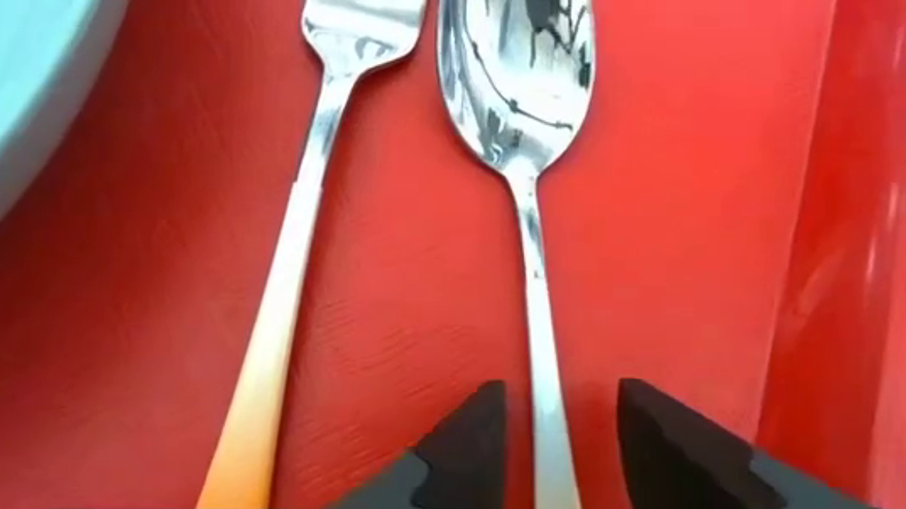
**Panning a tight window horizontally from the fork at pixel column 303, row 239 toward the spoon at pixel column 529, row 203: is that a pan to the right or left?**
Right.

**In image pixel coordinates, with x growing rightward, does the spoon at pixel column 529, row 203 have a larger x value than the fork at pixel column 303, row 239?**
Yes.

